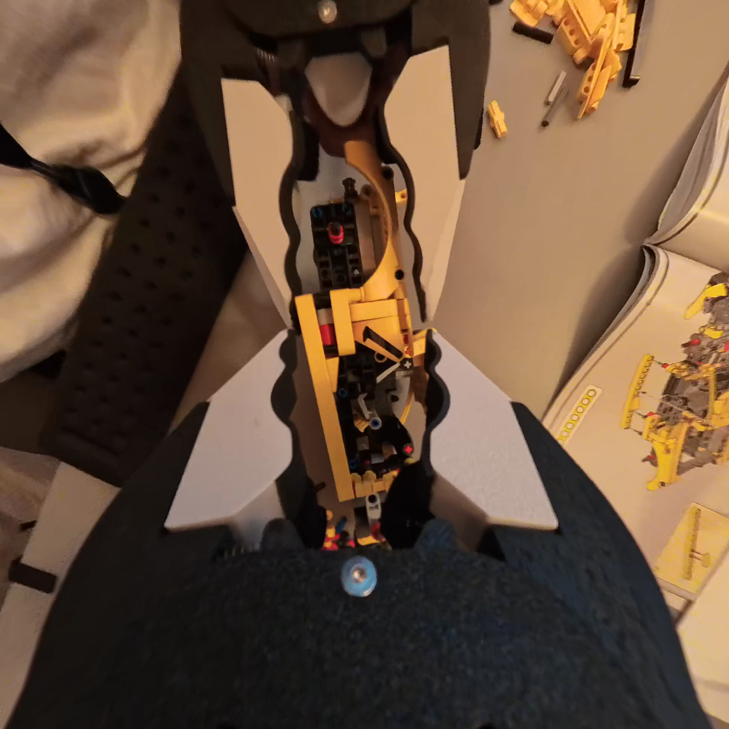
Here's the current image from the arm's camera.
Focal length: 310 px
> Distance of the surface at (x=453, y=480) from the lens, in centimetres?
It's roughly 6.9 cm from the lens.
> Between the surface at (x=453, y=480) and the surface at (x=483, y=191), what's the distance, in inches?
10.2 in
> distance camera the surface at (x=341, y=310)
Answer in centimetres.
That's 14.3 cm.
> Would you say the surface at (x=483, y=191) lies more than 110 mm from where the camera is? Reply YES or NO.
YES
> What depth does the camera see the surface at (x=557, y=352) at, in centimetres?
Maybe 25.9 cm.
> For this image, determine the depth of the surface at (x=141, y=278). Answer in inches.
It's roughly 9.9 in from the lens.
